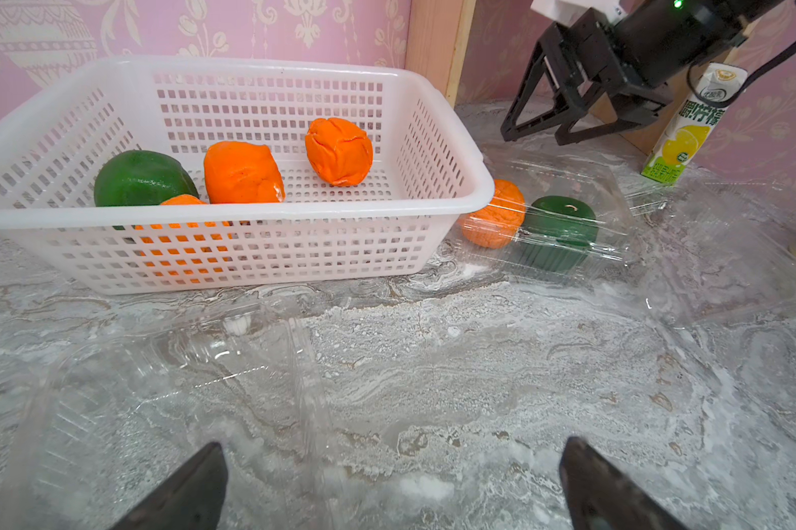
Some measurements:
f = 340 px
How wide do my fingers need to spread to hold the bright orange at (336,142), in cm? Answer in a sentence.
The true width of the bright orange at (336,142) is 7.4 centimetres.

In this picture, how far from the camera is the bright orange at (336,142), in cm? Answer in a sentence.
The bright orange at (336,142) appears at a camera distance of 37.3 centimetres.

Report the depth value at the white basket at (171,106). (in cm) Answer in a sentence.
In camera coordinates, the white basket at (171,106) has a depth of 37.8 centimetres.

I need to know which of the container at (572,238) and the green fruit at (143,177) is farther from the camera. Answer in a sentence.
In this photo, of the container at (572,238) and the green fruit at (143,177), the more distant one is the container.

